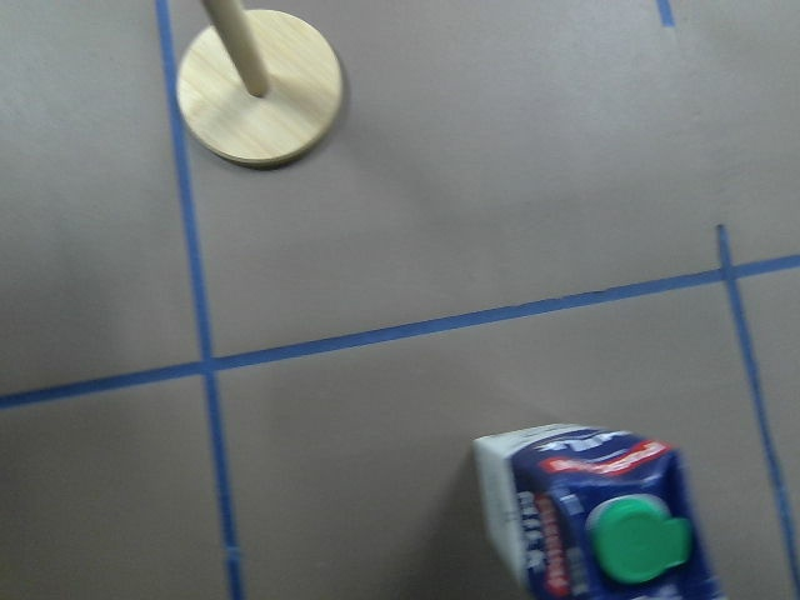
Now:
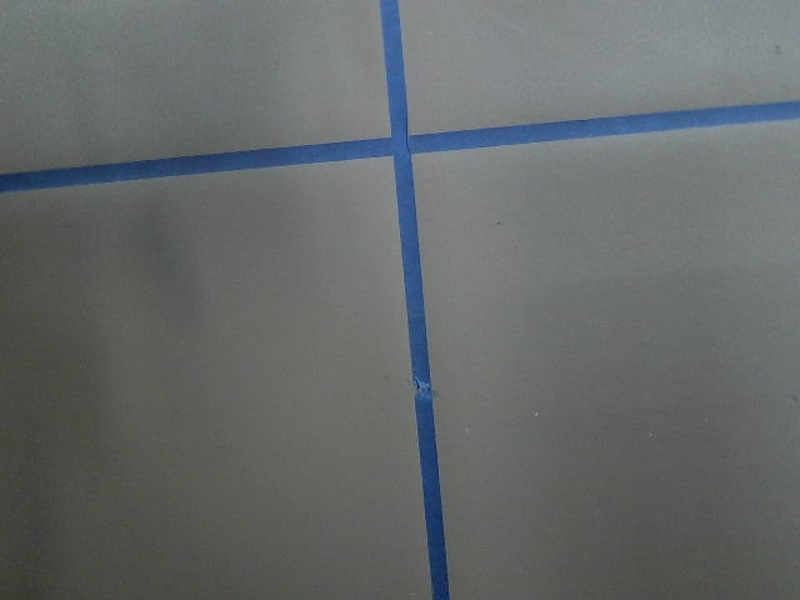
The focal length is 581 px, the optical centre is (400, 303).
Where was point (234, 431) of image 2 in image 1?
out of view
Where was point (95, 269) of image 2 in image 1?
out of view
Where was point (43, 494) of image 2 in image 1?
out of view
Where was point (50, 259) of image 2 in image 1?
out of view
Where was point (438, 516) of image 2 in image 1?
out of view
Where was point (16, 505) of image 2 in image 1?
out of view
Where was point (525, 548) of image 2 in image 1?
out of view
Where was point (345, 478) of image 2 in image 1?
out of view
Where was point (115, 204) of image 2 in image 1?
out of view
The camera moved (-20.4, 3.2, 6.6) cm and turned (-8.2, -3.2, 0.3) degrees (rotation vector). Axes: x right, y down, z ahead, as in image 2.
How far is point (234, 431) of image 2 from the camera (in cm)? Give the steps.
Same point in image 1: out of view, so can't triangulate
Depth ≈ 32.8 cm
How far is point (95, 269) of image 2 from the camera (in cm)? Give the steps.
Same point in image 1: out of view, so can't triangulate
Depth ≈ 32.3 cm
